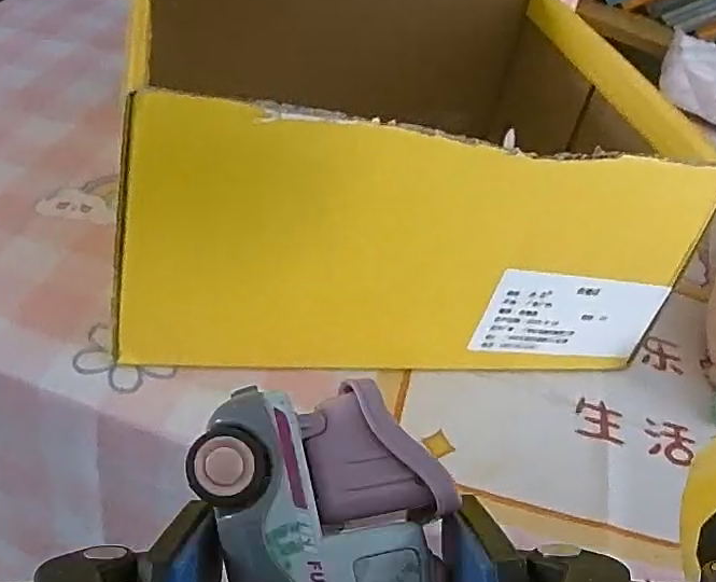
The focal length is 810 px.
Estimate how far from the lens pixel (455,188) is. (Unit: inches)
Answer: Somewhere near 10.8 inches.
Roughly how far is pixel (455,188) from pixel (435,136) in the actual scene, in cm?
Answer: I get 2.4 centimeters.
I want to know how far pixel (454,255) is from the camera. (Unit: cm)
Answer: The camera is 29.5 centimeters from pixel (454,255).
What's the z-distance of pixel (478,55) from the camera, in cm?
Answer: About 47.0 centimeters.
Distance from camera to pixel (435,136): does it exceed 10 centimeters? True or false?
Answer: True
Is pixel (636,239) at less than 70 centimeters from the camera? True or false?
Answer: True
